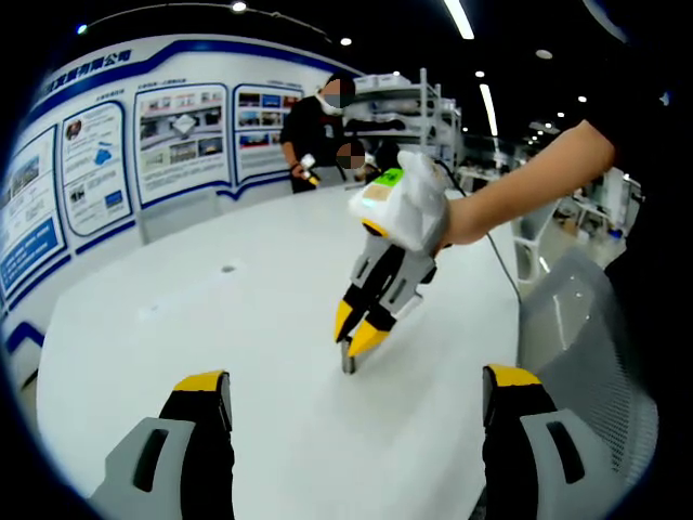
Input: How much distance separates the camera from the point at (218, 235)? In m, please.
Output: about 0.718 m
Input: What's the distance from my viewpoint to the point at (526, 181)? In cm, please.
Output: about 19.1 cm
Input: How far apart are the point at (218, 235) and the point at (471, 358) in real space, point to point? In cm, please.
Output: about 82.1 cm
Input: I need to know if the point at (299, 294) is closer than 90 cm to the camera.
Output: yes
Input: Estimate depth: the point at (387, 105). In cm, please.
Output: about 293.1 cm
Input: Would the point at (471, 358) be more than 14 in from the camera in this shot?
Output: no
